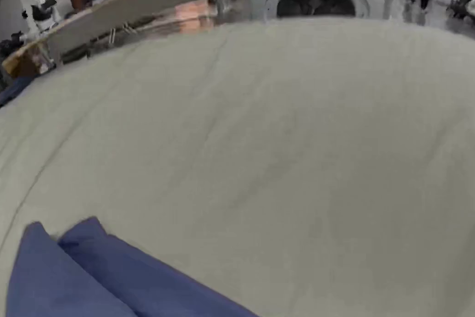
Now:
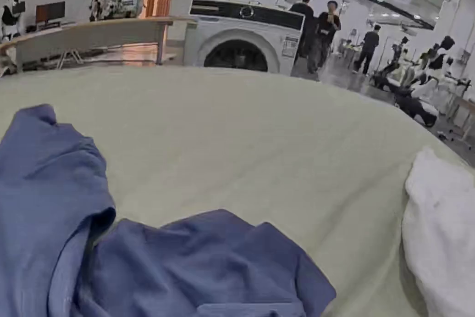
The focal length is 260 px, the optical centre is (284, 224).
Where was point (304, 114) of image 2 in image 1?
[470, 98]
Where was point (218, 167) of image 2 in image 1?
[422, 269]
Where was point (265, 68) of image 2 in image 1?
[352, 10]
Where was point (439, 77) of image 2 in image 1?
out of view
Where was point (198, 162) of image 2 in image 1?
[384, 260]
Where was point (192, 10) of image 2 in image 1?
out of view
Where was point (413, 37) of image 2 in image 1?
out of view
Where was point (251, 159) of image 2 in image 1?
[463, 235]
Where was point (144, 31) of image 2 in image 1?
out of view
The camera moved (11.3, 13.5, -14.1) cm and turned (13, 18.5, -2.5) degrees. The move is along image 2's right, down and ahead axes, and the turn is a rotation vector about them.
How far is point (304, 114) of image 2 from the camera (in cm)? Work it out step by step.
In image 1: (470, 98)
Lens distortion: too large to triangulate
Depth by eye ~ 50.4 cm
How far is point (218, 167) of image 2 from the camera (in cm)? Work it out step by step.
In image 1: (422, 269)
Lens distortion: too large to triangulate
Depth by eye ~ 30.0 cm
